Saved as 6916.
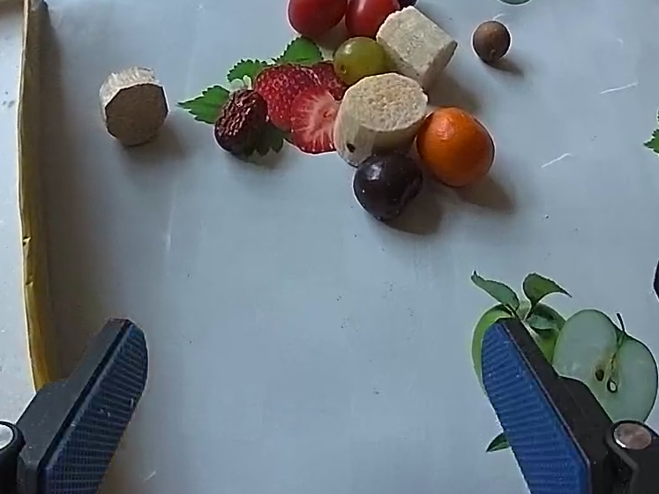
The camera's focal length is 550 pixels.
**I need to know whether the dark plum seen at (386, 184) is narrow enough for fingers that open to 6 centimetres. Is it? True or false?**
true

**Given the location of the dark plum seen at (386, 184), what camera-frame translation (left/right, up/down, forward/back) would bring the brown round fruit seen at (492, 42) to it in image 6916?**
6.9 centimetres left; 7.9 centimetres down; 6.2 centimetres back

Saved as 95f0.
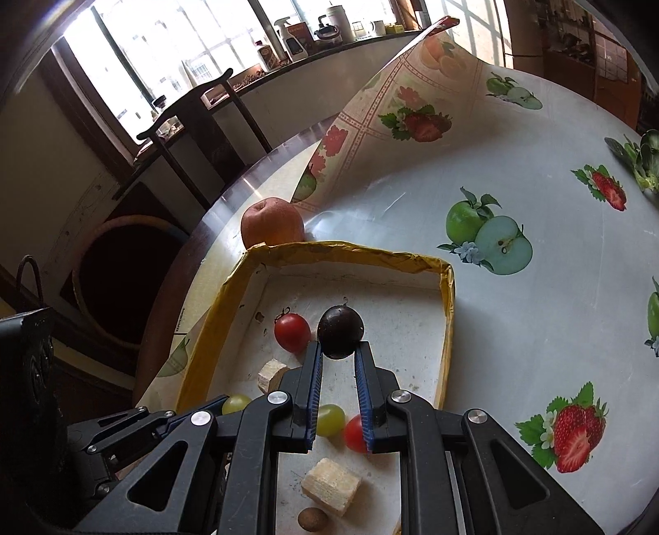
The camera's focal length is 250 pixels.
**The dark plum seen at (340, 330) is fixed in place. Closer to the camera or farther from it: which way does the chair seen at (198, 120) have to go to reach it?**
closer

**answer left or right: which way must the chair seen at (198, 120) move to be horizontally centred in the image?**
right

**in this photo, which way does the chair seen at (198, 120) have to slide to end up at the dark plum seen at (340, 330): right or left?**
right

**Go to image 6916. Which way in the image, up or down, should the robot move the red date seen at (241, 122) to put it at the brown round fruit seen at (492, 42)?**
up

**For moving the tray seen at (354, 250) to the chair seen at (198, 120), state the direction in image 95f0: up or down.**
up

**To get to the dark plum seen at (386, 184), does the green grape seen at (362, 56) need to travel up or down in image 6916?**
down

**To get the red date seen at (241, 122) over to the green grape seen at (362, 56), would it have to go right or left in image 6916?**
right

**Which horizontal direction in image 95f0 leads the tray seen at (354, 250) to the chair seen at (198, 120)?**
left

